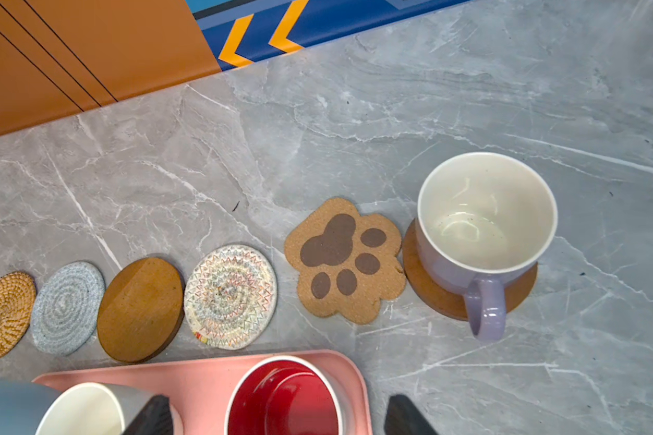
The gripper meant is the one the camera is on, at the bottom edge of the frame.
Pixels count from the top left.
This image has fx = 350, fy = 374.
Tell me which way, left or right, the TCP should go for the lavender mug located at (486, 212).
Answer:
Right
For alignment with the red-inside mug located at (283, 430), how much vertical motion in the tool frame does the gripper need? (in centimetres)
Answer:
Down 20.6 centimeters
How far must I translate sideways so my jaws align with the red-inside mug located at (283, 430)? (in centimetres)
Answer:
Right 0.2 centimeters
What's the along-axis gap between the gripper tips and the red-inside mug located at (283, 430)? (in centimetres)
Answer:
13.0 centimeters
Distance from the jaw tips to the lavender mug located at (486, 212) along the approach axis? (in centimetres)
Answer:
21.3 centimeters
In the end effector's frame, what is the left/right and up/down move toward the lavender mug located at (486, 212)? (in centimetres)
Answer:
Right 18.2 centimeters, down 5.2 centimeters
